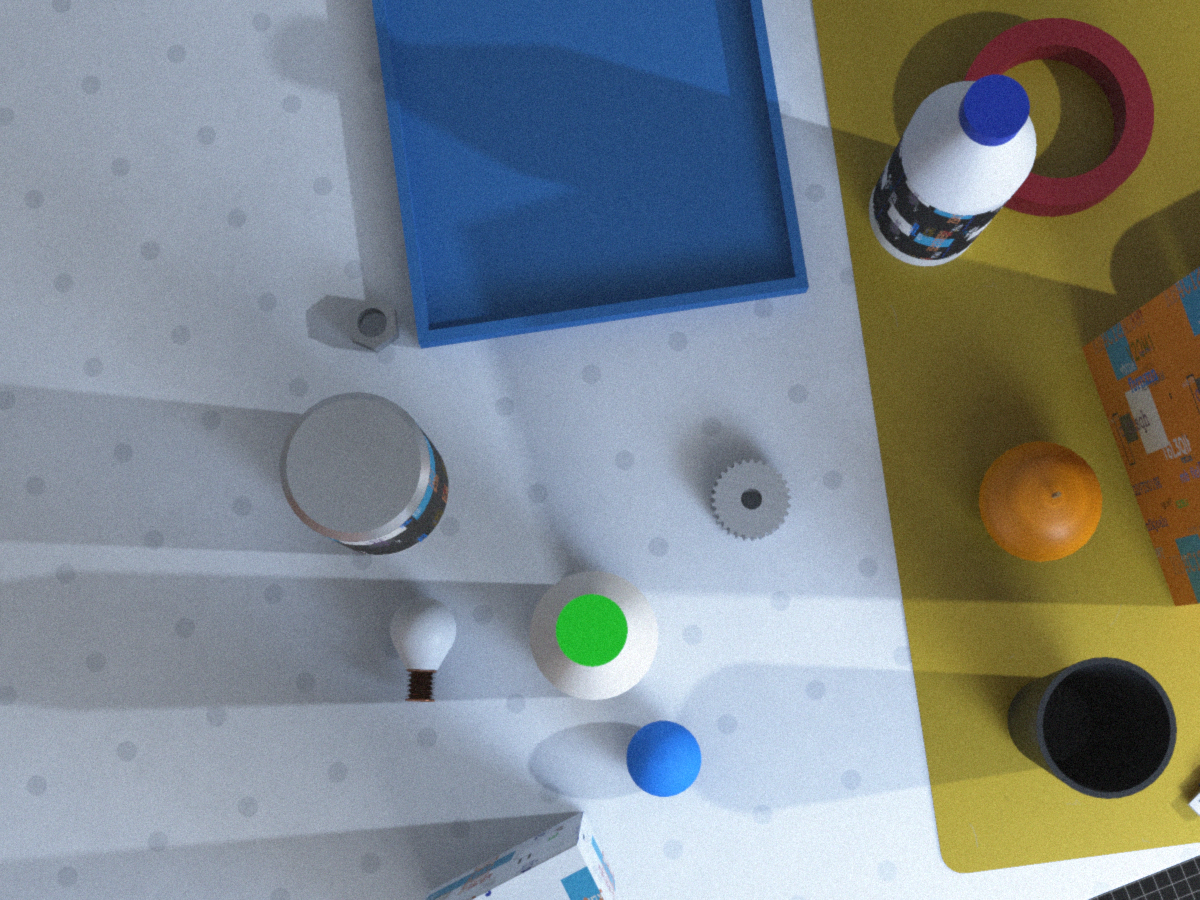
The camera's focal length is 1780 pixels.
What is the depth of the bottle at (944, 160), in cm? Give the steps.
Physical span ≈ 6.0 cm
Edges: (905, 131), (1003, 205)
Span in pixels = √((1003 - 905)² + (205 - 131)²) = 123 px
Distance from the camera = focal length × physical span / span in pixels = 1780 × 6.0 / 123 = 86.8 cm
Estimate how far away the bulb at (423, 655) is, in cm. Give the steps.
Physical span ≈ 5.5 cm
Edges: (423, 597), (423, 701)
Span in pixels = 701 - 597 = 104 px
Distance from the camera = focal length × physical span / span in pixels = 1780 × 5.5 / 104 = 94.1 cm
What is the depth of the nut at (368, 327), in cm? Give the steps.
Physical span ≈ 2.8 cm
Edges: (352, 340), (394, 309)
Span in pixels = √((394 - 352)² + (340 - 309)²) = 52 px
Distance from the camera = focal length × physical span / span in pixels = 1780 × 2.8 / 52 = 95.8 cm
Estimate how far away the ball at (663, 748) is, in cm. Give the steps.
Physical span ≈ 3.9 cm
Edges: (663, 721), (663, 796)
Span in pixels = 796 - 721 = 75 px
Distance from the camera = focal length × physical span / span in pixels = 1780 × 3.9 / 75 = 92.6 cm
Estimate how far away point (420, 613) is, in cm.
93.5
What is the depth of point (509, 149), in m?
0.997
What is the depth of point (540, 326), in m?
0.973
